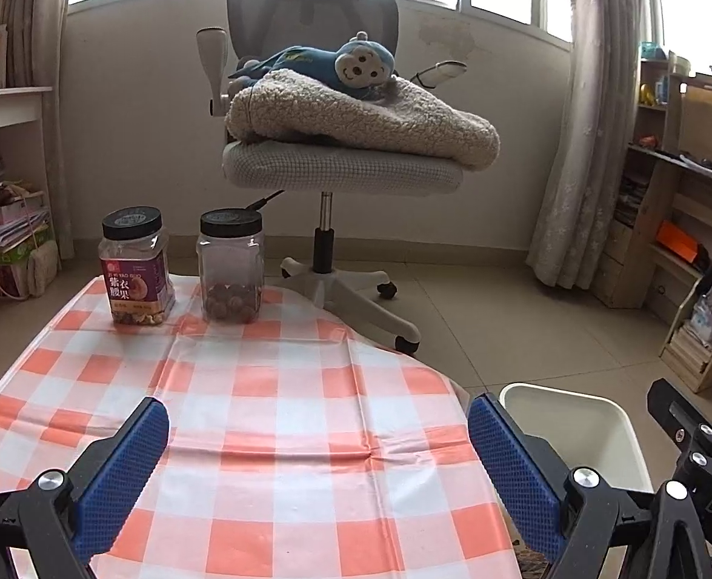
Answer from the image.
- point [165, 154] distance from lens (cm): 119.4
- point [345, 251] z-depth (cm): 150.8
- foreground pick, point [220, 2] vs point [267, 519]: point [267, 519]
- point [234, 28] depth estimate (cm): 79.2
- depth of point [28, 211] (cm): 93.5
- depth at point [188, 524] (cm): 26.0
- d(point [267, 519], point [28, 211]) (cm): 136.0
